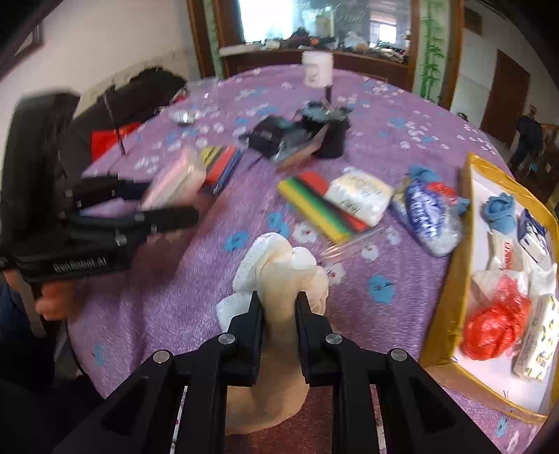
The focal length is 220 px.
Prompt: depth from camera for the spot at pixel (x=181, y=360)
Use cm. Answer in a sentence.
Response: It's 6.6 cm away.

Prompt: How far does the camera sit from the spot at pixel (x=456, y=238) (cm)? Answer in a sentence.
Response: It's about 13.8 cm away.

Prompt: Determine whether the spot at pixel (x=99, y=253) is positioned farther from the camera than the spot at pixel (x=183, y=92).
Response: no

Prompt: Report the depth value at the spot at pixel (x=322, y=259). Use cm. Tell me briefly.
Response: Looks like 16.4 cm.

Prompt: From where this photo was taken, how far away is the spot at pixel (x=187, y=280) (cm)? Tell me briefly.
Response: Roughly 15.8 cm.

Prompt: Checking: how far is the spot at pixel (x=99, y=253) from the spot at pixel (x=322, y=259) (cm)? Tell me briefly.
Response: 15.2 cm or so.

